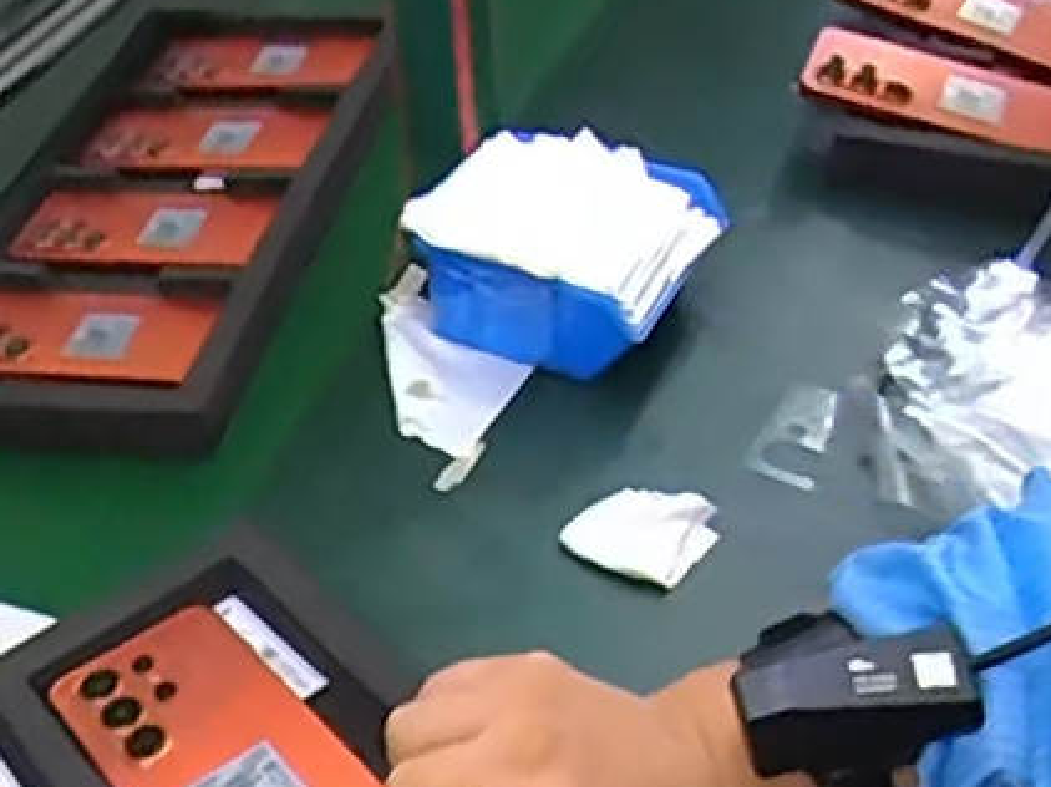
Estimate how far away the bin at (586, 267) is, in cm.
79.0
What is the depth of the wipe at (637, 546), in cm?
66.8
